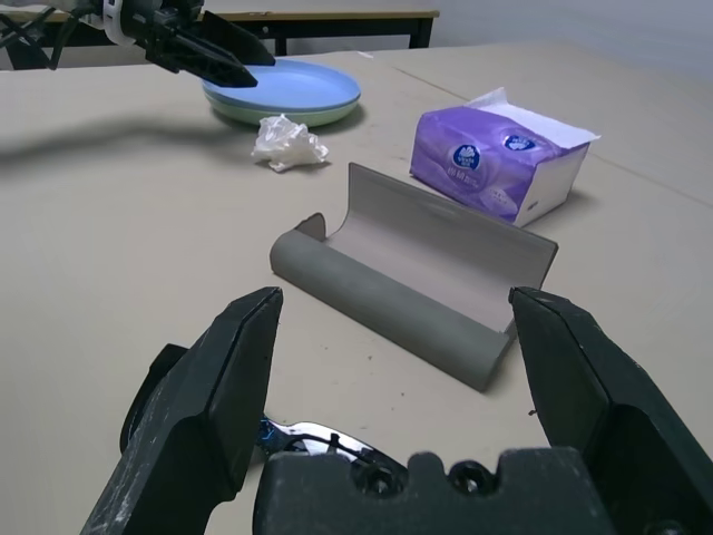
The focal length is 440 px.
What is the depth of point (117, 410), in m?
0.20
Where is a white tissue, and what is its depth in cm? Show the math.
Location: (285, 142)
Endpoints: (258, 133), (321, 162)
Size in pixels = sqrt((321 - 258)**2 + (162 - 133)**2) = 69 px
Actual size ~ 6.4 cm
Distance = focal length * actual size / size in pixels = 440 * 6.4 / 69 = 40.8 cm
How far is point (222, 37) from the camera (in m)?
0.43
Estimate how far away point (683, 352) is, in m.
0.27
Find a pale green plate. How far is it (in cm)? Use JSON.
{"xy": [248, 116], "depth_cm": 47.3}
